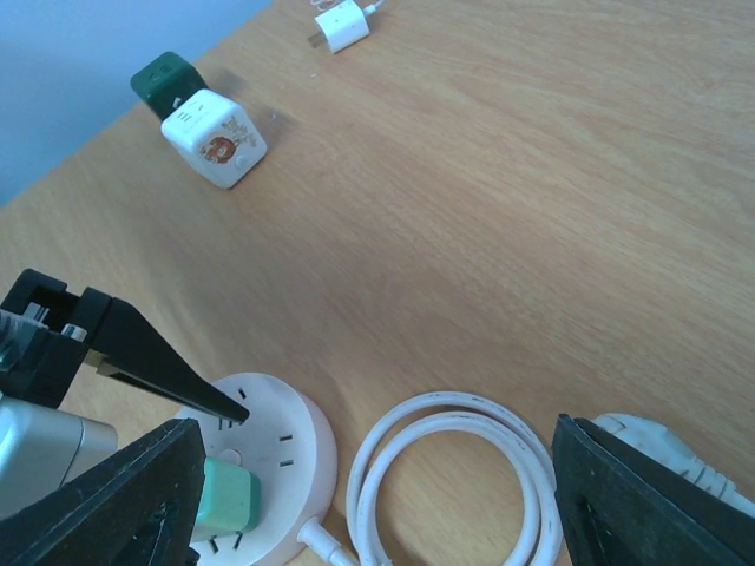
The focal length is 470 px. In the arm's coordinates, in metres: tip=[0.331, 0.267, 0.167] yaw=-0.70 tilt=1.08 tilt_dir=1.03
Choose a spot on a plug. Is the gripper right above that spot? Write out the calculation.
Plug: pixel (227, 497)
Going straight down, the gripper lands at: (470, 530)
Error right in the image ~ -0.096 m
Error up in the image ~ 0.010 m
Image right, in the arm's axes = (cos(yaw), sin(yaw)) = (cos(-0.70), sin(-0.70)) = (0.765, -0.644)
Image up, in the arm's axes = (-sin(yaw), cos(yaw)) = (0.644, 0.765)
Move = error right * image right + error up * image up = -0.096 * (0.765, -0.644) + 0.010 * (0.644, 0.765) = (-0.067, 0.069) m
New position = tip + move = (0.331, 0.267) + (-0.067, 0.069) = (0.264, 0.336) m
Distance to move = sqrt((-0.067)**2 + 0.069**2) = 0.096 m
Lined up (within 0.02 m)? 0.096 >= 0.02, so no
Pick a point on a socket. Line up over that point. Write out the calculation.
Socket: pixel (284, 466)
Going straight down, the gripper lands at: (470, 530)
Error right in the image ~ -0.086 m
Error up in the image ~ 0.029 m
Image right, in the arm's axes = (cos(yaw), sin(yaw)) = (cos(-0.70), sin(-0.70)) = (0.765, -0.644)
Image up, in the arm's axes = (-sin(yaw), cos(yaw)) = (0.644, 0.765)
Move = error right * image right + error up * image up = -0.086 * (0.765, -0.644) + 0.029 * (0.644, 0.765) = (-0.047, 0.078) m
New position = tip + move = (0.331, 0.267) + (-0.047, 0.078) = (0.284, 0.345) m
Distance to move = sqrt((-0.047)**2 + 0.078**2) = 0.091 m
Lined up before moving (within 0.02 m)? 0.091 >= 0.02, so no
